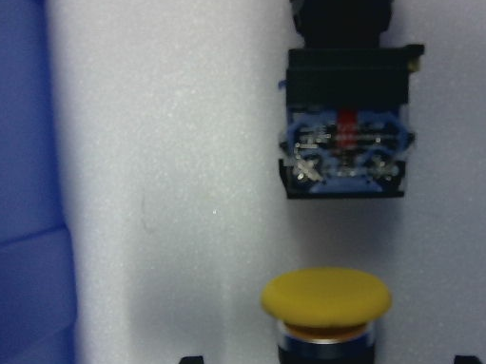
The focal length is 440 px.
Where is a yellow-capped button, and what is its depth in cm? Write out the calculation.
Location: (325, 297)
Opposite edges: (262, 297), (390, 297)
Apparent size = 390 − 262 = 128 px
Actual size ≈ 4.2 cm
Depth = focal length × actual size / apparent size = 440 × 4.2 / 128 = 14.4 cm
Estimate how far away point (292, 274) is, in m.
0.160
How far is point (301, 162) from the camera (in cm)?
13.6
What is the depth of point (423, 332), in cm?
17.8
